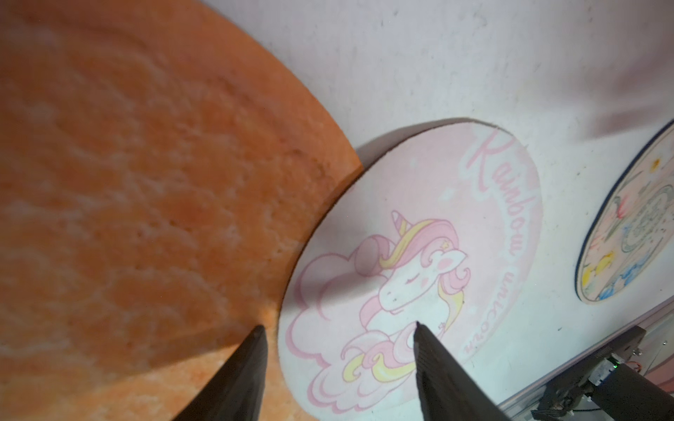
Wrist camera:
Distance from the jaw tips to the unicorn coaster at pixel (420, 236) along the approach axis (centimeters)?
The remaining forward travel before the fingers are even with the unicorn coaster at pixel (420, 236) is 3.7cm.

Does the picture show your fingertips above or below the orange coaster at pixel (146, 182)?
In the picture, the fingertips are below the orange coaster at pixel (146, 182).

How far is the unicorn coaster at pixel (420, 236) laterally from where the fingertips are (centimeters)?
The lateral move that lines the hand up with the unicorn coaster at pixel (420, 236) is 4.2cm to the right.

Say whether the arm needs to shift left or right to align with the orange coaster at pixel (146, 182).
Compared with the jaws, the orange coaster at pixel (146, 182) is off to the left.

